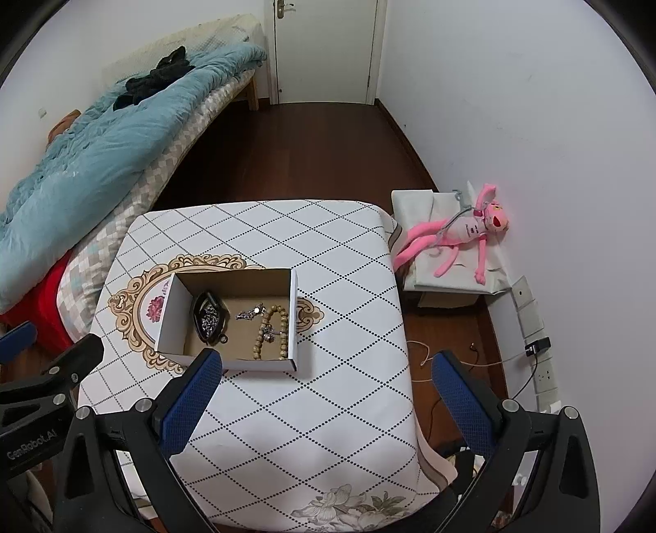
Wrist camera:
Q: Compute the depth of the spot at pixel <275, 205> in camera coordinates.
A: 48.1 cm.
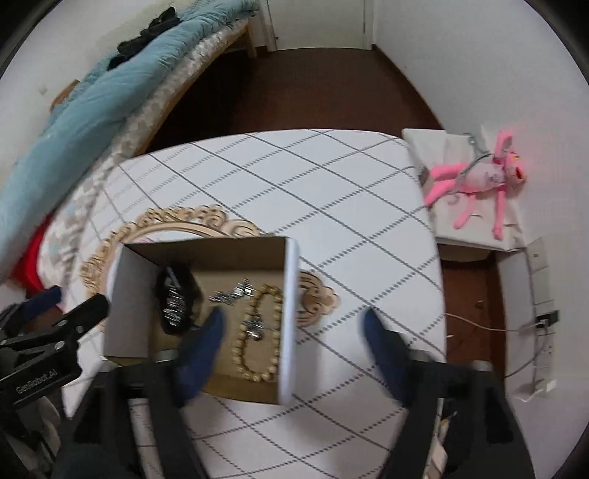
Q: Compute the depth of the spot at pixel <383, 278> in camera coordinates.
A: 21.4 cm.
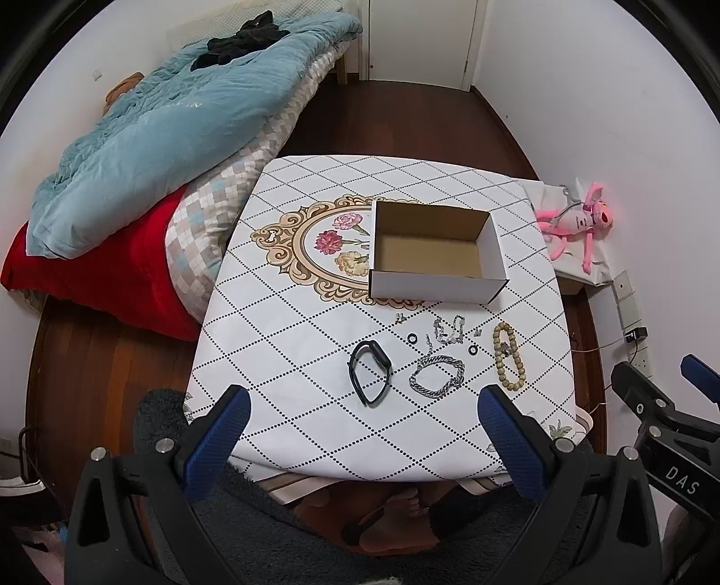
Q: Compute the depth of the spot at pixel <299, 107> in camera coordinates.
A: 69.4 cm.
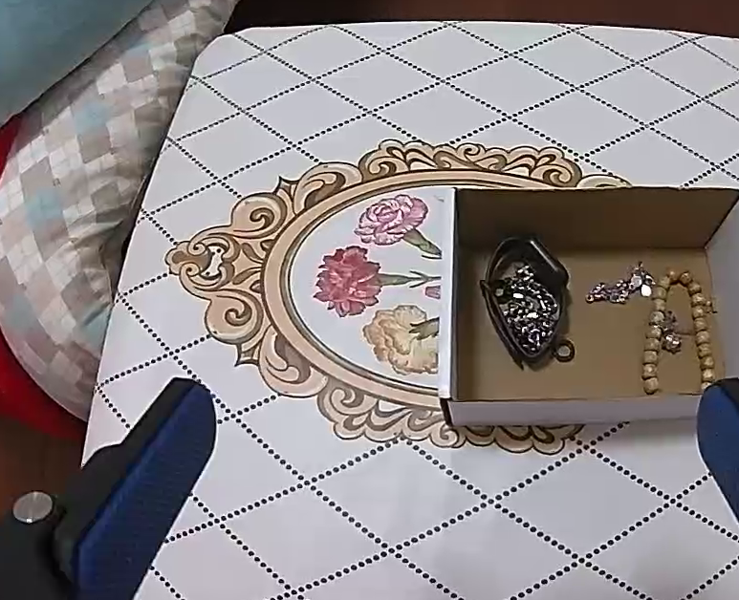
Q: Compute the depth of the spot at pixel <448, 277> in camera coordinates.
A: 29.3 cm.
